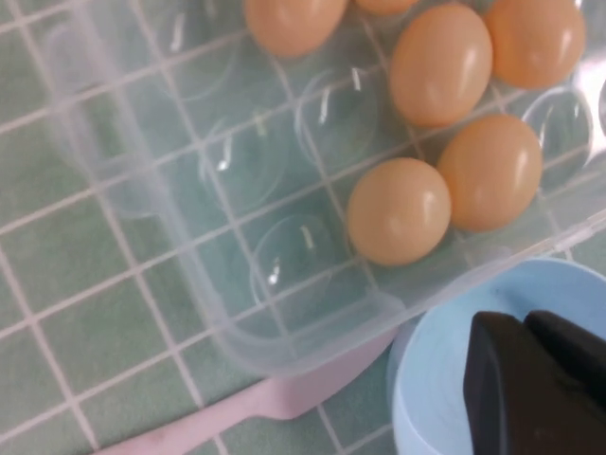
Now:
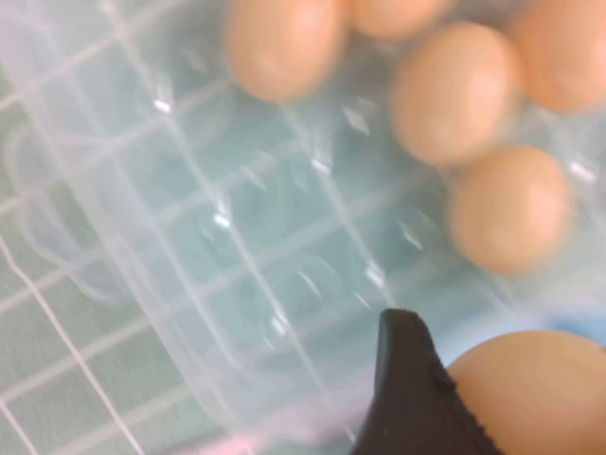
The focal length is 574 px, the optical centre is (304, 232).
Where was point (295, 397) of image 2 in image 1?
[270, 364]
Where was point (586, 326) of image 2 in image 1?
[546, 298]
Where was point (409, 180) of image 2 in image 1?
[397, 150]
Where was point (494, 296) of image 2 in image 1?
[467, 266]
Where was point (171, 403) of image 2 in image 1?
[133, 368]
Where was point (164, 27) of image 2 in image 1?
out of view
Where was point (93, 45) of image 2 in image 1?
out of view
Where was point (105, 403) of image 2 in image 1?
[55, 367]
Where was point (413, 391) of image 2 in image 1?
on the gripper
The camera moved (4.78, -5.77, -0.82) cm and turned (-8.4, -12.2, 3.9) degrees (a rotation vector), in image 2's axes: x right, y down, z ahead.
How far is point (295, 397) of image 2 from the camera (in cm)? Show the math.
Same point in image 1: (270, 364)
Lens distortion: small
Corrected for the turn = (270, 364) rotated by (8.4, 12.2, -3.9) degrees = (399, 276)
Parallax in y = 276 - 397 = -121 px
Pixels from centre = 276 - 232 = 44 px
Depth = (focal length * move down - pixels from centre * move ahead) / parallax = (574 * (-5.77) - 44 * (-0.82)) / (-121) = (-3311.98 - (-36.08)) / (-121) = -3275.9 / (-121) = 27.1 cm
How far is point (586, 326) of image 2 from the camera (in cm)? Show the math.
Same point in image 1: (546, 298)
Lens distortion: small
Corrected for the turn = (546, 298) rotated by (8.4, 12.2, -3.9) degrees = (707, 193)
Parallax in y = 193 - 326 = -133 px
Pixels from centre = 193 - 232 = -39 px
Depth = (focal length * move down - pixels from centre * move ahead) / parallax = (574 * (-5.77) - (-39) * (-0.82)) / (-133) = (-3311.98 - 31.98) / (-133) = -3343.96 / (-133) = 25.1 cm
